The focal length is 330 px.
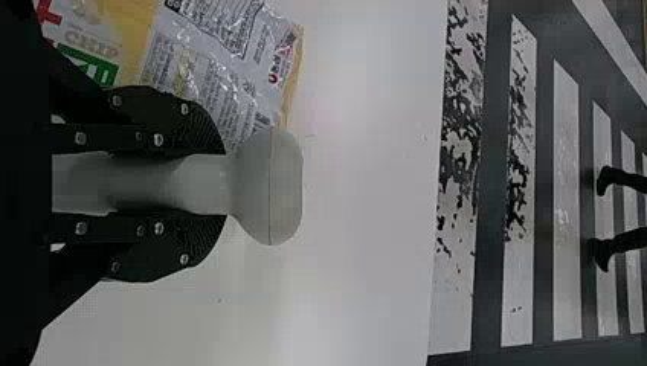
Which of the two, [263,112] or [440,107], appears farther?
[440,107]

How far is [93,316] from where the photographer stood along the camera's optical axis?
225mm

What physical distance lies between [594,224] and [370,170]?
141.14 inches

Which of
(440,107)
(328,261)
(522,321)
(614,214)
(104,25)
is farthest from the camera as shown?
(614,214)

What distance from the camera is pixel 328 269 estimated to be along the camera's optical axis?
342mm

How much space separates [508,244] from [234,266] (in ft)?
7.14

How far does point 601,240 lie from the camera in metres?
3.02

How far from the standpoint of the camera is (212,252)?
27.6 centimetres

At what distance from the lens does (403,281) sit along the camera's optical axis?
0.41m

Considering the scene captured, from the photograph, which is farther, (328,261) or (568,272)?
(568,272)

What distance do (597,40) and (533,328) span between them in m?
3.25

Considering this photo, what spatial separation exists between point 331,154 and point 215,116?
15.3 cm

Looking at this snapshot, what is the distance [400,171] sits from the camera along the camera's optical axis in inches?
16.44

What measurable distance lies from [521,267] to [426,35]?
7.029 feet

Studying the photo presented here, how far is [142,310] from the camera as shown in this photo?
242 millimetres

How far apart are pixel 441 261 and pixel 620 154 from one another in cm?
348.4

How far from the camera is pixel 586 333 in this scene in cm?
269.4

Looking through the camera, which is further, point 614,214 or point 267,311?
point 614,214

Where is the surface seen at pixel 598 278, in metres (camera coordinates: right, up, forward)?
(2.449, -0.879, 2.977)

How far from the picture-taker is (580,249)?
277.0 cm

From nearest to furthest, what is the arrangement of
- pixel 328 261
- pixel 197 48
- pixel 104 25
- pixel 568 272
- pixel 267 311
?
pixel 104 25, pixel 197 48, pixel 267 311, pixel 328 261, pixel 568 272

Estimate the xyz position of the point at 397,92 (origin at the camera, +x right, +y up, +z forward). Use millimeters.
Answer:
(89, 116, 428)

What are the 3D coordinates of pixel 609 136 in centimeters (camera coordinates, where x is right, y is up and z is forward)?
(302.2, 48.6, 353.3)
